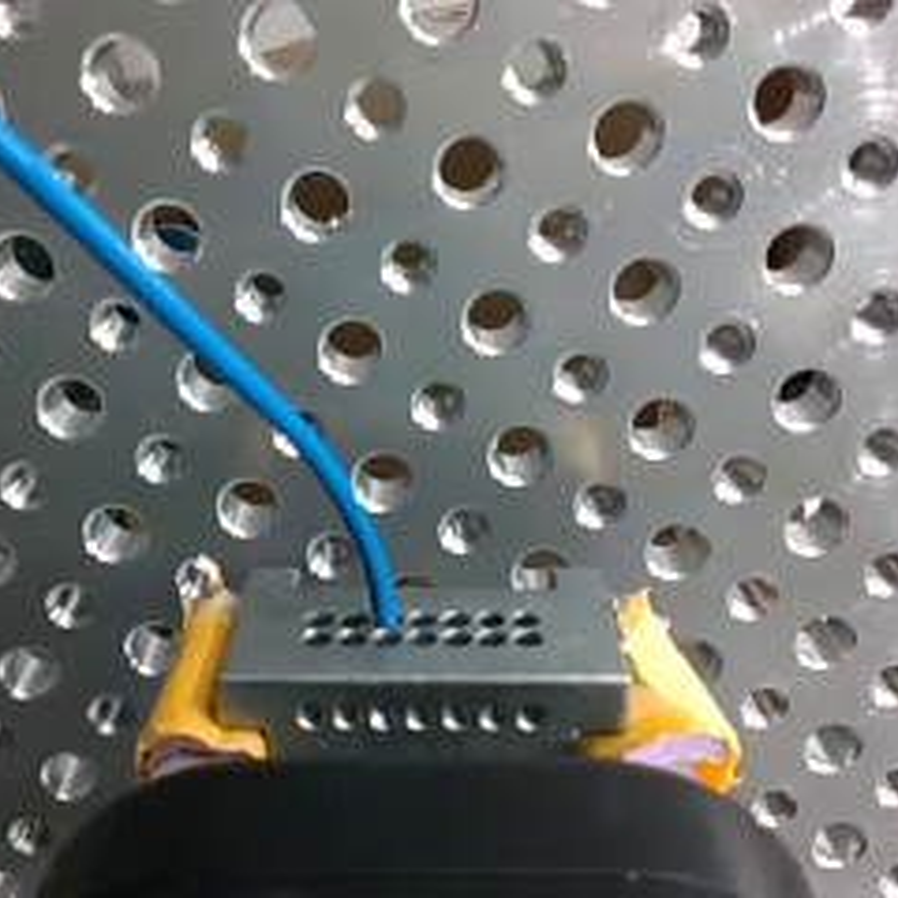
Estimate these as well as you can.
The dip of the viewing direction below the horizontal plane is 68 degrees.
